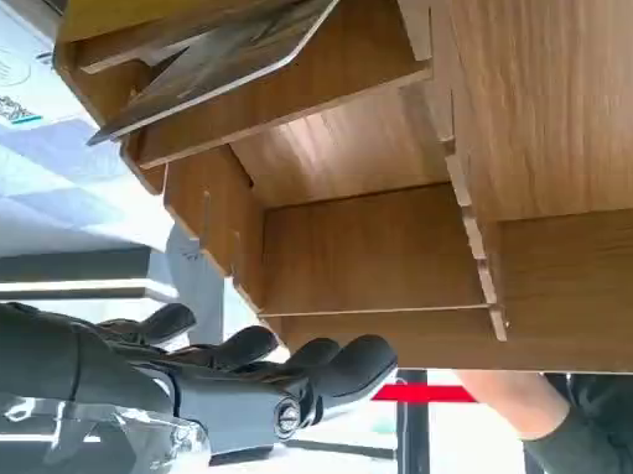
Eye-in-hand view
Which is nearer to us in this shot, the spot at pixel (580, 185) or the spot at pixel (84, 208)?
the spot at pixel (580, 185)
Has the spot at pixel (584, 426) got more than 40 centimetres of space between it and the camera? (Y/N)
Y
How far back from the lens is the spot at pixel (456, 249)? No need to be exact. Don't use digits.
twenty-one centimetres
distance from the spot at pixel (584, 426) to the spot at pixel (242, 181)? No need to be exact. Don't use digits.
seventy-five centimetres
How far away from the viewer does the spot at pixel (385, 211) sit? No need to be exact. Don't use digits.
twenty-three centimetres
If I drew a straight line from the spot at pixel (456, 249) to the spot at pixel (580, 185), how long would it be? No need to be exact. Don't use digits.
five centimetres
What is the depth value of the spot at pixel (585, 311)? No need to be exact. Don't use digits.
twenty-one centimetres
